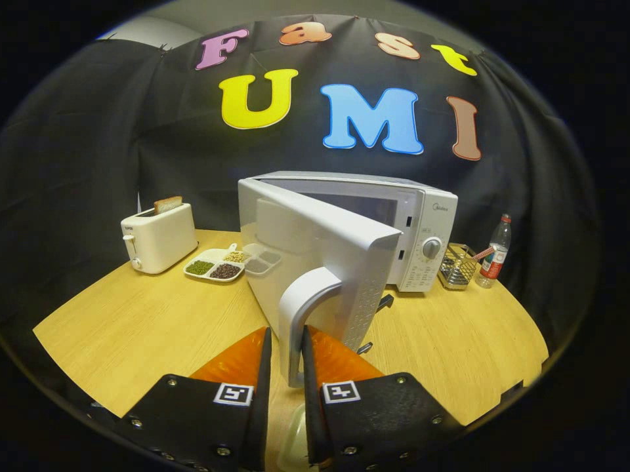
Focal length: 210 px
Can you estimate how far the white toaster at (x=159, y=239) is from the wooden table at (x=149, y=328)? 26.7 cm
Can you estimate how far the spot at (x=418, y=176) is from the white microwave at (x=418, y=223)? 41.8 cm
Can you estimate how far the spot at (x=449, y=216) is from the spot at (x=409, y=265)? 13.5 cm
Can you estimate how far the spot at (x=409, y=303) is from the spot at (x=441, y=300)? 8.7 cm
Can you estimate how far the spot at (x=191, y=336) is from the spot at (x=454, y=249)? 83.6 cm
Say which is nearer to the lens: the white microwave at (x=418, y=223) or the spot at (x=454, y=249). the white microwave at (x=418, y=223)
